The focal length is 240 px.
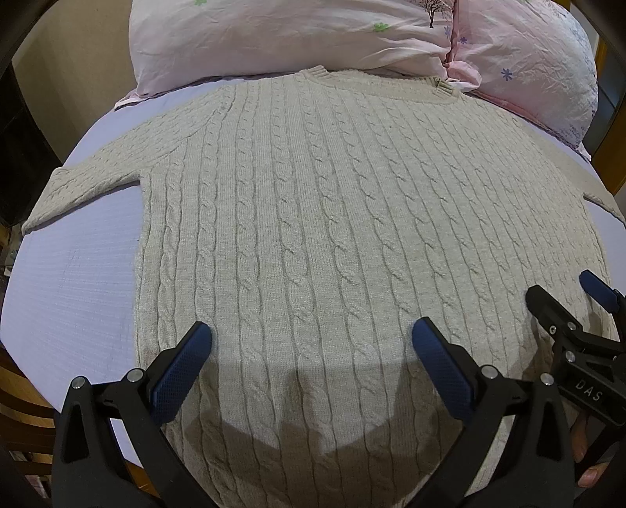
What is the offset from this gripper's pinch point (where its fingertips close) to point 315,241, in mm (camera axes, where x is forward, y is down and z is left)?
(0, -43, -2)

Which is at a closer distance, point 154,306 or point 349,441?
point 349,441

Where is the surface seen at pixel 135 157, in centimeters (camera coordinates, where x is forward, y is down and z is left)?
(17.4, -9.5, 17.1)

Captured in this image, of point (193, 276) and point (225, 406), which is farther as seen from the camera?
point (193, 276)

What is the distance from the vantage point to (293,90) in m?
0.224

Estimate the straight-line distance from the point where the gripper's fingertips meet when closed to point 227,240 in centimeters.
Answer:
6.4

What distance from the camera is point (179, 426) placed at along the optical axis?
0.083 meters

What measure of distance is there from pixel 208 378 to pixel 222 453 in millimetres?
40

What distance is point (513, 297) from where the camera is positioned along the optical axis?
4.39 inches

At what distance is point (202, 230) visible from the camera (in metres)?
0.133

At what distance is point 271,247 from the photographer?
0.129m

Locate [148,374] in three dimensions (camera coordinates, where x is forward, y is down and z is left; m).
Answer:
(0.061, 0.041, 0.056)

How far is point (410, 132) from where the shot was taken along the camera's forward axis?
0.607 feet

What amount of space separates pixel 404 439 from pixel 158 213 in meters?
0.193

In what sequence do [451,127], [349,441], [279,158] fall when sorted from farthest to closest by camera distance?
1. [451,127]
2. [279,158]
3. [349,441]

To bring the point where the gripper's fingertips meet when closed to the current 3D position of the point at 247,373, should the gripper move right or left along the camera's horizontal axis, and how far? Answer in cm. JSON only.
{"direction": "left", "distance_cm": 2.9}

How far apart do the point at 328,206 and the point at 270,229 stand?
0.037 m

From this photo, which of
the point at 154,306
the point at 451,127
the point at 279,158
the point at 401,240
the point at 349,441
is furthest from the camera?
the point at 451,127

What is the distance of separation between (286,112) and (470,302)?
0.217 metres

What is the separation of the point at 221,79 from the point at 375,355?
37.2 cm

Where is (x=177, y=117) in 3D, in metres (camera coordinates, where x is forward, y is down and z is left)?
(0.209, -0.158, 0.153)

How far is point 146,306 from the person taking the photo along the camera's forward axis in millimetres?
107

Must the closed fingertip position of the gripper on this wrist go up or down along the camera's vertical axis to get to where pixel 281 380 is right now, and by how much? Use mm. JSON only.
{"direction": "down", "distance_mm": 21}

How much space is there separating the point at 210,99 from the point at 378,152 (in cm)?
20.4

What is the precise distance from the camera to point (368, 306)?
0.374ft

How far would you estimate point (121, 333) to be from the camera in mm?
105
